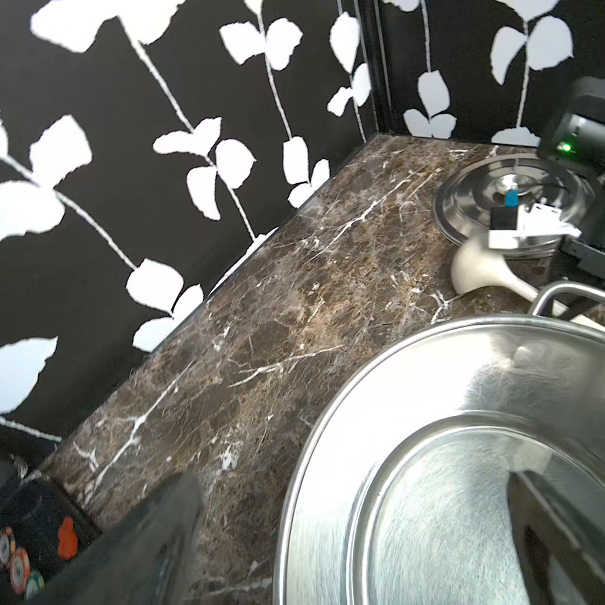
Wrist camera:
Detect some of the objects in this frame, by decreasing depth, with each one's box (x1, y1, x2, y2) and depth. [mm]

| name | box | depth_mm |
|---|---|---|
| orange plastic piece | [58, 517, 78, 560] | 361 |
| poker chip | [9, 548, 31, 595] | 353 |

